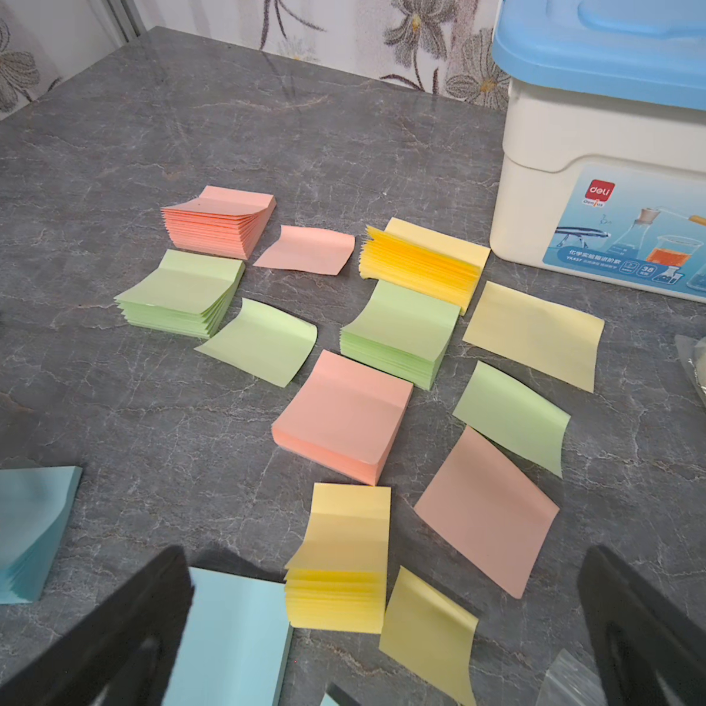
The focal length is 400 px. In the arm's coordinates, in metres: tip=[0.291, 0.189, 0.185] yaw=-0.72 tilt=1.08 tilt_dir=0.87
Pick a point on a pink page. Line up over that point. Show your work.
Pink page: pixel (485, 506)
Spot straight below the gripper: (397, 615)
Gap right in the image: about 0.060 m
Gap up in the image: about 0.058 m
Image right, in the arm's axes = (cos(yaw), sin(yaw)) = (cos(-0.72), sin(-0.72)) = (0.752, -0.659)
Image up, in the arm's axes = (-sin(yaw), cos(yaw)) = (0.659, 0.752)
Move = gap right * image right + gap up * image up = 0.060 * (0.752, -0.659) + 0.058 * (0.659, 0.752) = (0.083, 0.004) m
New position = tip + move = (0.291, 0.189) + (0.083, 0.004) = (0.374, 0.193) m
Distance to move = sqrt(0.083^2 + 0.004^2) = 0.083 m
Already lined up (within 0.02 m)? 0.083 >= 0.02, so no
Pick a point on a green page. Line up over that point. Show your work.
Green page: pixel (500, 408)
Spot straight below the gripper: (397, 615)
Gap right in the image: about 0.080 m
Gap up in the image: about 0.124 m
Image right, in the arm's axes = (cos(yaw), sin(yaw)) = (cos(-0.72), sin(-0.72)) = (0.752, -0.659)
Image up, in the arm's axes = (-sin(yaw), cos(yaw)) = (0.659, 0.752)
Move = gap right * image right + gap up * image up = 0.080 * (0.752, -0.659) + 0.124 * (0.659, 0.752) = (0.142, 0.041) m
New position = tip + move = (0.291, 0.189) + (0.142, 0.041) = (0.433, 0.230) m
Distance to move = sqrt(0.142^2 + 0.041^2) = 0.148 m
Already lined up (within 0.02 m)? 0.148 >= 0.02, so no
